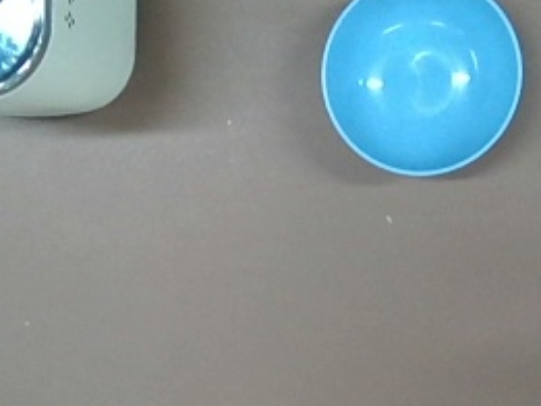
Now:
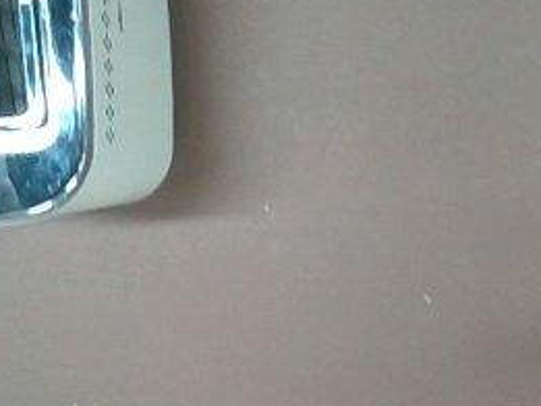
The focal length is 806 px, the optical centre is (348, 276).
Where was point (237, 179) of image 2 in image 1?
[200, 91]
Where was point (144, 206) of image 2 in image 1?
[104, 113]
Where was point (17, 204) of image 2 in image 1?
out of view
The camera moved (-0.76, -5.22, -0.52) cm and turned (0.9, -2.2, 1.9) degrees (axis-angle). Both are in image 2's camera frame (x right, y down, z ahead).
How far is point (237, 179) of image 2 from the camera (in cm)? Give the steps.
Match in image 1: (200, 91)
Lens distortion: small
Without the rotation = (200, 91) rotated by (-0.9, 2.2, -1.9) degrees = (226, 110)
Parallax in y = 110 - 179 = -69 px
Pixels from centre = 110 - 276 = -166 px
Depth = (focal length · move down - pixels from centre · move ahead) / parallax = (806 · (-5.22) - (-166) · (-0.52)) / (-69) = (-4207.32 - 86.32) / (-69) = -4293.64 / (-69) = 62.2 cm
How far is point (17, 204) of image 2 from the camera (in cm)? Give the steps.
Match in image 1: out of view, so can't triangulate
Estimated depth ≈ 45.5 cm
